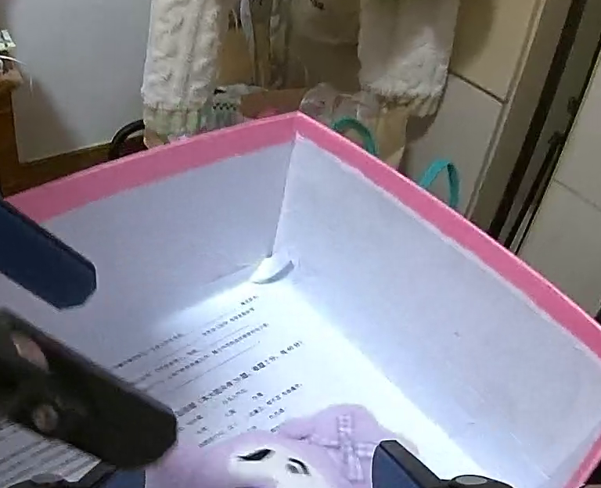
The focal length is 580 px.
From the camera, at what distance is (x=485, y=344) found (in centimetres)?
24.8

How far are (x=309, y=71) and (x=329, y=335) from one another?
111.0 cm

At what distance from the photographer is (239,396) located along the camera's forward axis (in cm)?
28.1

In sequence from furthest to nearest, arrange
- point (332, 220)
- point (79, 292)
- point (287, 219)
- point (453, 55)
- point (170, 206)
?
point (453, 55) > point (287, 219) > point (332, 220) > point (170, 206) > point (79, 292)

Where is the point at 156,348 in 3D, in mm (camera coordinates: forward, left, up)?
(295, 75, -54)

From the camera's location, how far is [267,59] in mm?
1393

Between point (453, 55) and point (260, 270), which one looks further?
point (453, 55)

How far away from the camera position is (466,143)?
114.4cm

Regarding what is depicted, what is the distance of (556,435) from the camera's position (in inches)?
9.01

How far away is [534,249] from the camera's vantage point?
3.206ft

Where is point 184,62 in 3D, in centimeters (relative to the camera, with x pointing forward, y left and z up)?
(86.3, 17.4, 28.4)

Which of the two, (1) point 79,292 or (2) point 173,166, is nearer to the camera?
(1) point 79,292

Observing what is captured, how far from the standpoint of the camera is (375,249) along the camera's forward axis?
283 millimetres

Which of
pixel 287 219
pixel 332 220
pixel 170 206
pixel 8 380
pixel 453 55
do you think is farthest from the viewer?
pixel 453 55

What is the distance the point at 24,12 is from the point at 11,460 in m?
1.256

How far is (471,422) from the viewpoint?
0.265m

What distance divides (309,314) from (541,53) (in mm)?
896

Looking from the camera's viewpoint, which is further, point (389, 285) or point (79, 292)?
point (389, 285)

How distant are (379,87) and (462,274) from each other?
0.922m

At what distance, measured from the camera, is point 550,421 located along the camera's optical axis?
0.755 ft

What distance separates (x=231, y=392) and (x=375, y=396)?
7.5 cm

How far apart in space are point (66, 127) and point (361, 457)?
1.422 meters

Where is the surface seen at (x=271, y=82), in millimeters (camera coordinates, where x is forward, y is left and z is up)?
(1405, 67, 400)
